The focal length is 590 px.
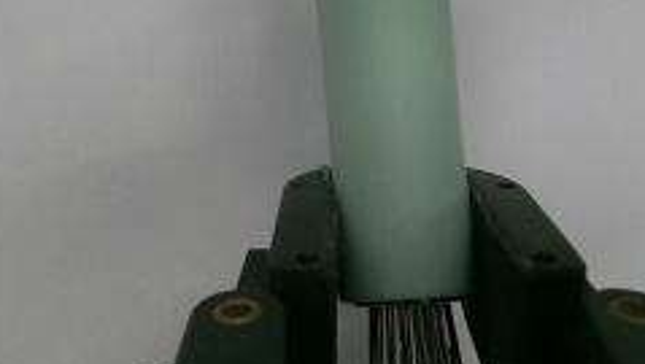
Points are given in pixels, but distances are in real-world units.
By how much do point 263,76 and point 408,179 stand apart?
6.4 centimetres

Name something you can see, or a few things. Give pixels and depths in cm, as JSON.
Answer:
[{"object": "whisk", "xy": [387, 93], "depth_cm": 8.6}]

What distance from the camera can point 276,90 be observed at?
0.140 metres

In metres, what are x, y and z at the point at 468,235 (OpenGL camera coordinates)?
(0.023, -0.009, -0.092)

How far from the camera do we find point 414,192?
0.088 metres

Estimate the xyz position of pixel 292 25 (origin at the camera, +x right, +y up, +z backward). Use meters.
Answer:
(-0.007, 0.038, -0.145)

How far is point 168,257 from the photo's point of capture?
12.9cm

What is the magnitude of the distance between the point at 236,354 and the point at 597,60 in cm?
13.1

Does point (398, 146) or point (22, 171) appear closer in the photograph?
point (398, 146)

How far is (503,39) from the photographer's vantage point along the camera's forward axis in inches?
5.93

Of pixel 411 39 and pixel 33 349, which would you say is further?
pixel 33 349

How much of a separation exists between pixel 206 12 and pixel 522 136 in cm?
8.3

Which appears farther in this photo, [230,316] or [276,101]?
[276,101]

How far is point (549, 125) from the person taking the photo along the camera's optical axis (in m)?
0.147

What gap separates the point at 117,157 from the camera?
5.21 inches

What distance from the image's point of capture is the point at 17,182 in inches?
5.08

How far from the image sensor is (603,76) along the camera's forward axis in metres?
0.151

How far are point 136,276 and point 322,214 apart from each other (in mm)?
57
